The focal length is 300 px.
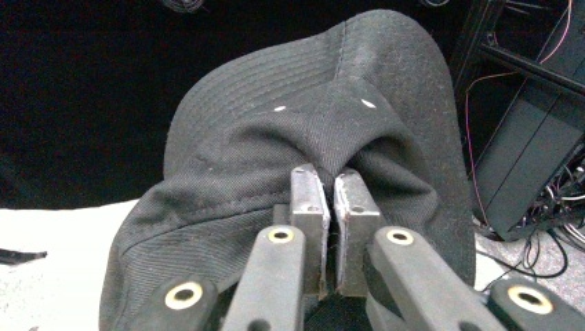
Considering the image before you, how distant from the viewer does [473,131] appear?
1314 millimetres

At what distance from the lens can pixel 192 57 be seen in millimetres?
951

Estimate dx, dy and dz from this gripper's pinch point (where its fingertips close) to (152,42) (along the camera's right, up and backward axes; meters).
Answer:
(-0.426, 0.382, -0.781)

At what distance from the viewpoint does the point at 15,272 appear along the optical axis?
1115 mm

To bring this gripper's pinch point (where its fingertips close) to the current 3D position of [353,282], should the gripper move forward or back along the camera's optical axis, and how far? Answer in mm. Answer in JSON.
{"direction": "back", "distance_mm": 31}

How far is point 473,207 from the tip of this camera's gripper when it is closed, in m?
1.563

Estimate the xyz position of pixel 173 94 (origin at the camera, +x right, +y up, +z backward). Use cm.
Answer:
(-39.8, 24.3, -100.7)

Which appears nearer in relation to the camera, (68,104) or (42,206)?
(68,104)

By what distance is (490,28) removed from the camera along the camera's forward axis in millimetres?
1117

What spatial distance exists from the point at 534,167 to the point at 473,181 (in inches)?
10.46

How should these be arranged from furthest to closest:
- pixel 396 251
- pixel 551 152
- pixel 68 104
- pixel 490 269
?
1. pixel 490 269
2. pixel 551 152
3. pixel 68 104
4. pixel 396 251

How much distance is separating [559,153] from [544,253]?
53.8 centimetres

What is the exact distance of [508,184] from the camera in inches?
48.47

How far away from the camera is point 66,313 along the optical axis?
1.007m

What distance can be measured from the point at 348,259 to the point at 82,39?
1045mm

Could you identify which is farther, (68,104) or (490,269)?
(490,269)

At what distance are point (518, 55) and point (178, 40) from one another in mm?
1161

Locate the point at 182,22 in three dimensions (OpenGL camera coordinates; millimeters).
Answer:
(-322, 427, -884)

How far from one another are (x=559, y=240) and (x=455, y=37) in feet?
3.431

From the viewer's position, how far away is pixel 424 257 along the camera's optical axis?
0.064m

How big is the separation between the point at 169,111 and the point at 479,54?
1.195m

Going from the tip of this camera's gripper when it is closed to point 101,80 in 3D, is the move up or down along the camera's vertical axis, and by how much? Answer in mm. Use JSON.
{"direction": "up", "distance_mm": 273}

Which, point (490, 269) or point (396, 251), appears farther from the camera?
point (490, 269)

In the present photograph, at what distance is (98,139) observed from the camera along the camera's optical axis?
1.030 m

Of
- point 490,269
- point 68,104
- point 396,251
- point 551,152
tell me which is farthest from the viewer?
point 490,269

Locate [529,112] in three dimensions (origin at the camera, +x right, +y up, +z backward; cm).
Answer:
(88.1, 20.0, -110.0)

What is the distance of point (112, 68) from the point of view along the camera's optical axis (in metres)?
0.904
